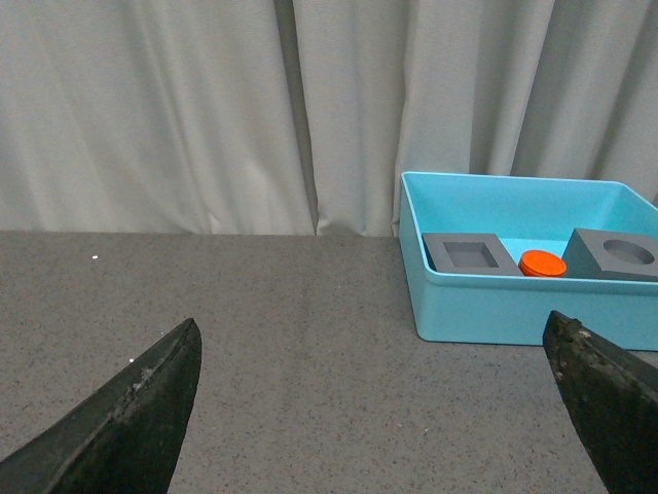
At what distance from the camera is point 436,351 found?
44.3 centimetres

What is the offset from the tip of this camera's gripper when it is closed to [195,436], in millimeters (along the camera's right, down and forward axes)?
(-126, 142, 254)

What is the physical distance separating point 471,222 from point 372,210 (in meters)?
0.153

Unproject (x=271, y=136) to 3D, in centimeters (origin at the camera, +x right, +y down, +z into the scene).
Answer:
(-7.5, -15.5, 54.5)

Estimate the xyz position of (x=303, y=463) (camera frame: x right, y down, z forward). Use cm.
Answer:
(-2.0, 17.4, 33.7)

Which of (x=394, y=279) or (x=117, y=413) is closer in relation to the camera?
(x=117, y=413)

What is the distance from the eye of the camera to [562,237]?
0.639m

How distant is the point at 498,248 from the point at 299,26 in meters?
0.336

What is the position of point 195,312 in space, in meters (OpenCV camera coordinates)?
(-0.157, 0.070, 0.487)

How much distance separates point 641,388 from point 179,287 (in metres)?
0.517

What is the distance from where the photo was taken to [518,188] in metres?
0.598

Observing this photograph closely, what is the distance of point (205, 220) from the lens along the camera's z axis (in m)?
0.632

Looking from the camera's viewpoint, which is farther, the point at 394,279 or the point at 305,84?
the point at 394,279

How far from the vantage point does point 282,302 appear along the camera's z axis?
50.7 centimetres

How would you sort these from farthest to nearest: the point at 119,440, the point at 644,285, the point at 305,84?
the point at 305,84
the point at 644,285
the point at 119,440

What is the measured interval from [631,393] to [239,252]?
556 millimetres

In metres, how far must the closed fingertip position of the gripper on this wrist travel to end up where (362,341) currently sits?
0.362

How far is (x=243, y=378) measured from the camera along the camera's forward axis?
409 millimetres

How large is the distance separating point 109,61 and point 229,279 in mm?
300

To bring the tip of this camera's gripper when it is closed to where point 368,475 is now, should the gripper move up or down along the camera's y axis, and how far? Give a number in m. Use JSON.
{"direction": "down", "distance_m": 0.162}

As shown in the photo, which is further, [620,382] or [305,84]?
[305,84]

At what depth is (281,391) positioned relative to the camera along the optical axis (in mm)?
397

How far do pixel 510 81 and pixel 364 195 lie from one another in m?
0.239

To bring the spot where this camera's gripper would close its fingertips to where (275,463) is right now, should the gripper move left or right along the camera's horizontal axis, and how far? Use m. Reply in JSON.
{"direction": "left", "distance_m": 0.054}

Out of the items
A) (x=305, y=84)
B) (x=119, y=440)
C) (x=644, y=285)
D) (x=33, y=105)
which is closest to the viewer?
(x=119, y=440)

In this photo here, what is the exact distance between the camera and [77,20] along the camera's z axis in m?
0.461

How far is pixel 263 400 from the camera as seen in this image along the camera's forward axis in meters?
0.388
